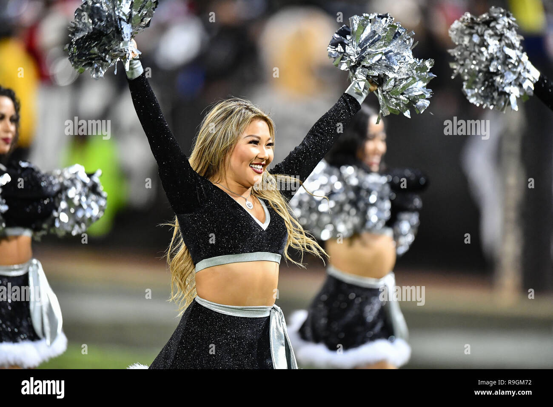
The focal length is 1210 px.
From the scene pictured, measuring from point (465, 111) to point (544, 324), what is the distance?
1798mm

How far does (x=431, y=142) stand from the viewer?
9.34 metres

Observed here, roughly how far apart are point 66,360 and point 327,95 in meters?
2.70

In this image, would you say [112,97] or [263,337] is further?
[112,97]

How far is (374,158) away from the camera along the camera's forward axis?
26.9 ft

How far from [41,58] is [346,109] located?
5.02m

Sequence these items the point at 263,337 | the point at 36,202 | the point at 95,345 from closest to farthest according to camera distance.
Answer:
1. the point at 263,337
2. the point at 36,202
3. the point at 95,345

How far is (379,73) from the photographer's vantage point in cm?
431

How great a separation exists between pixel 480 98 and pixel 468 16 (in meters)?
0.36

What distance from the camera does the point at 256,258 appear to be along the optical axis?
383cm

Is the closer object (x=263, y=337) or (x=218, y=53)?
(x=263, y=337)

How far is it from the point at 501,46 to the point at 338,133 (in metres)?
1.03

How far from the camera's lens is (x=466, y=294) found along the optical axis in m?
9.32

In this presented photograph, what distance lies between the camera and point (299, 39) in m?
9.01

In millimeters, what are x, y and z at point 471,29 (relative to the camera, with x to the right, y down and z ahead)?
(843, -753, 5242)

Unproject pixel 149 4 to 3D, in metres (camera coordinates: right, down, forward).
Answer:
(-0.38, -0.59, 3.58)

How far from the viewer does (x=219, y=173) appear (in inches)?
161

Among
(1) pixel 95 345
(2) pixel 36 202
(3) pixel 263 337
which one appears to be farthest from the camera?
(1) pixel 95 345

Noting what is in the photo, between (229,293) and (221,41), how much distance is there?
534 cm

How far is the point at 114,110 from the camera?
890cm

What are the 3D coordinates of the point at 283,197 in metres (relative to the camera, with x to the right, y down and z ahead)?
(0.03, -0.02, 4.49)

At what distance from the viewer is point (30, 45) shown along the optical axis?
8953mm
